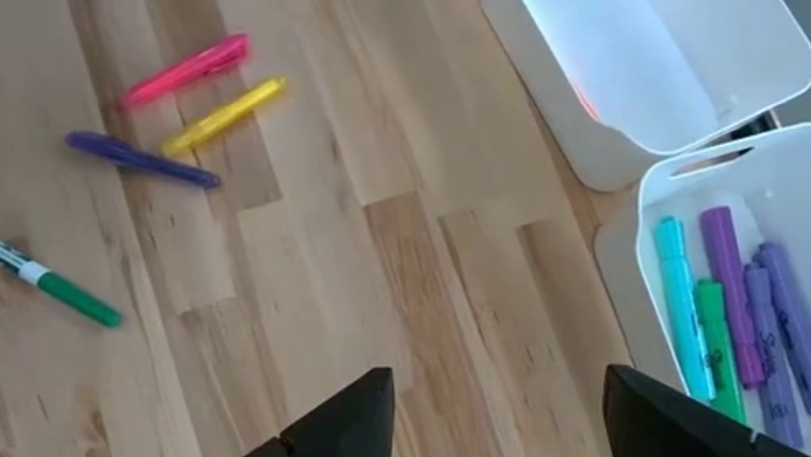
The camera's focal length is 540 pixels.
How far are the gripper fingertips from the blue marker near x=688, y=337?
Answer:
26.4 centimeters
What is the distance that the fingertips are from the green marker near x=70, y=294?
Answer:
29.7 centimeters
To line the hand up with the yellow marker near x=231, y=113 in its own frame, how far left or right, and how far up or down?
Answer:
Left by 14.9 centimeters and up by 4.6 centimeters
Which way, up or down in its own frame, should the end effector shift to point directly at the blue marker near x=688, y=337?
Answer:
Down
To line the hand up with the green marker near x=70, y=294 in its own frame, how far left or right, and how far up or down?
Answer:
Left by 22.8 centimeters and down by 4.8 centimeters
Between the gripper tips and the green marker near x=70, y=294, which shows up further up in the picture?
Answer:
The green marker near x=70, y=294
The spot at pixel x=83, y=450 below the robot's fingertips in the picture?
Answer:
Yes
